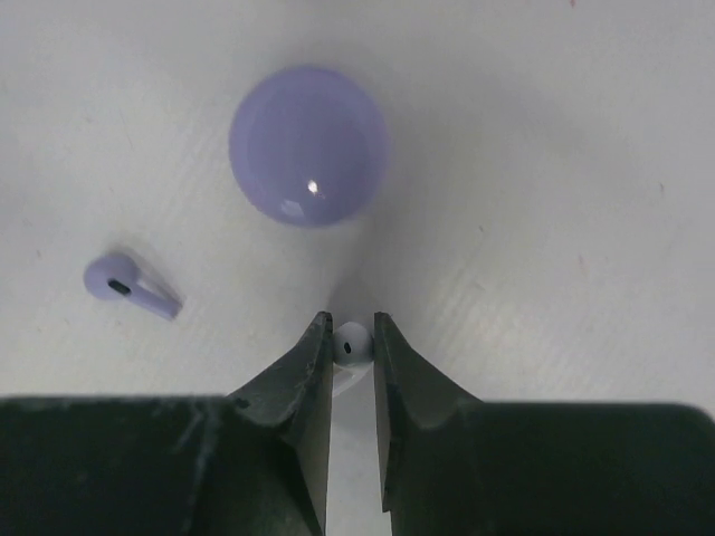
Measured from the camera, the closer of pixel (665, 423) and pixel (318, 396) is pixel (665, 423).
The camera depth at pixel (598, 259) is 15cm.
The picture puts pixel (315, 401) at a depth of 8cm.
The actual distance between pixel (318, 396) and pixel (665, 423) is close to 6cm.
From the viewpoint of this photo, pixel (218, 135) is 15cm away.
Measured in 3D, the distance from pixel (554, 389) to pixel (630, 64) is 11cm.
Measured from the camera, pixel (554, 389) is 15cm away.
